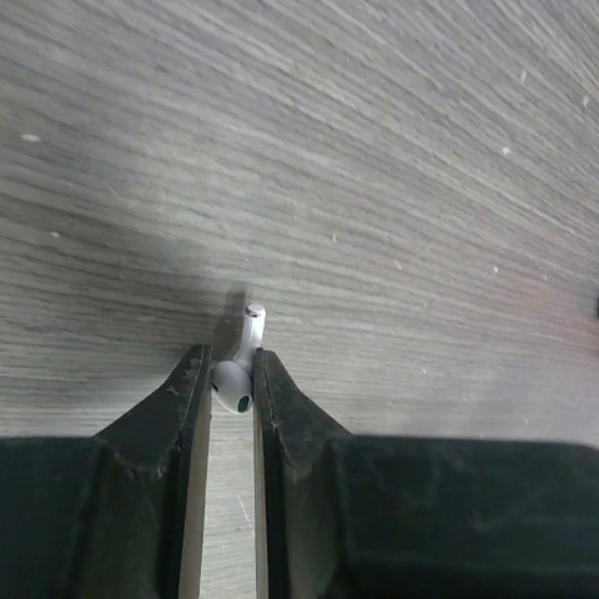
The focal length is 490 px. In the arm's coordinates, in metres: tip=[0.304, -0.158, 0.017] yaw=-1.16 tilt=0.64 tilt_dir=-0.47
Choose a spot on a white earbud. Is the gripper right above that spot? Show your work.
White earbud: pixel (232, 387)
Spot straight below the gripper: (227, 357)
Error right in the picture ≈ -0.005 m
Error up in the picture ≈ -0.001 m
Picture right, in the arm's axes = (cos(yaw), sin(yaw)) = (cos(-1.16), sin(-1.16)) = (0.399, -0.917)
Picture up, in the arm's axes = (-sin(yaw), cos(yaw)) = (0.917, 0.399)
Move = error right × picture right + error up × picture up = -0.005 × (0.399, -0.917) + (-0.001) × (0.917, 0.399) = (-0.003, 0.004) m
Target = tip + move = (0.304, -0.158) + (-0.003, 0.004) = (0.301, -0.154) m
Distance to move = √((-0.003)² + 0.004²) = 0.005 m
Lined up (within 0.02 m)? 0.005 < 0.02, so yes
